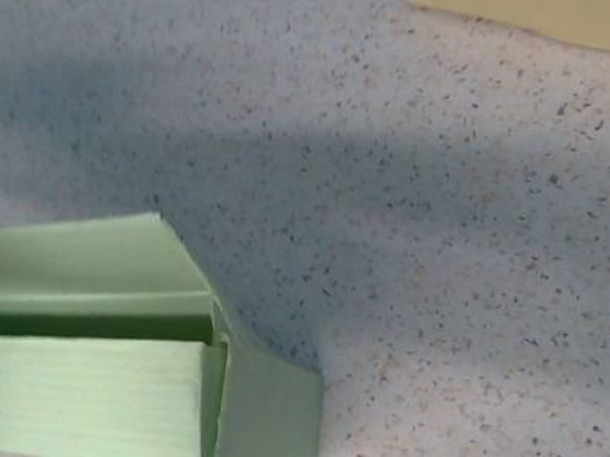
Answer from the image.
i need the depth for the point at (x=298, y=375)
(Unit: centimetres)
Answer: 22.5
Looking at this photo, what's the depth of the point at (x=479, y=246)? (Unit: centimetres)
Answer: 26.2
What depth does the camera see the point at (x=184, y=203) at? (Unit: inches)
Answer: 12.4
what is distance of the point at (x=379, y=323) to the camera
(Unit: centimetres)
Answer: 26.3
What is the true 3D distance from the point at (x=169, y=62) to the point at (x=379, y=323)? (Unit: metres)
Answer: 0.196
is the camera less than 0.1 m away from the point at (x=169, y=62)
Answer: No
